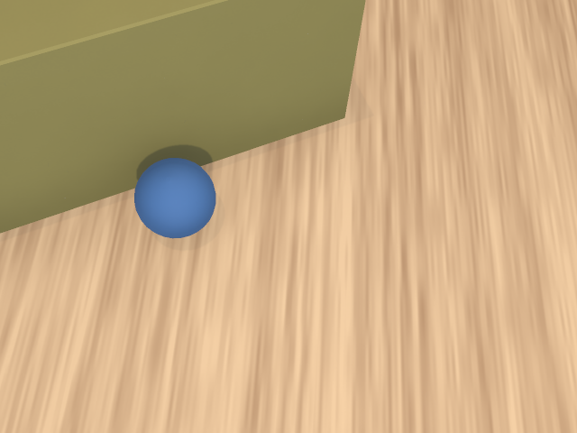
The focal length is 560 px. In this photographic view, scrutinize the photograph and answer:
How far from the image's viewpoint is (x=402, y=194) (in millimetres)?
263

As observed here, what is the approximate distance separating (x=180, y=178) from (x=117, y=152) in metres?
0.030

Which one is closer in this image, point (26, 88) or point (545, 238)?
point (26, 88)

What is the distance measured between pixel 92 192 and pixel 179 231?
5.1 cm

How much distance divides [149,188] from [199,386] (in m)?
0.083

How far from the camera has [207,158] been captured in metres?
0.263

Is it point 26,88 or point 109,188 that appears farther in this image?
point 109,188

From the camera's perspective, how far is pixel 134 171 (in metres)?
0.250

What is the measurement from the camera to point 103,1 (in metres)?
0.182

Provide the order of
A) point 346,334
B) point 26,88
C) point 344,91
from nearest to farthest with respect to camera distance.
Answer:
point 26,88
point 346,334
point 344,91

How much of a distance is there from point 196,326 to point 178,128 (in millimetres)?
84

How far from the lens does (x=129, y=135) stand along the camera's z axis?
226 millimetres

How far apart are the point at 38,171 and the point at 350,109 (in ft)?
0.490

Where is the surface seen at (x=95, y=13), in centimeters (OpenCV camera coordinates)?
(-6.3, -6.5, 18.0)

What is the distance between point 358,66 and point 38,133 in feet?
0.540

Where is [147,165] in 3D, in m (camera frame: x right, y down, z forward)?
(-0.063, -0.023, 0.249)

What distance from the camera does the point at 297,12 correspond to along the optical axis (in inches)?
7.92

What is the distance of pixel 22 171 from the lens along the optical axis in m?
0.220

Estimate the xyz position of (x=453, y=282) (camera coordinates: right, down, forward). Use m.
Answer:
(0.073, 0.029, 0.245)

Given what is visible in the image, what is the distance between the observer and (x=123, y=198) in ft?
0.854

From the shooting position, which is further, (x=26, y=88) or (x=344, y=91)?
(x=344, y=91)

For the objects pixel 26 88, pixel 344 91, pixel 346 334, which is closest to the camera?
pixel 26 88

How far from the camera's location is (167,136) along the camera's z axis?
23.6 centimetres
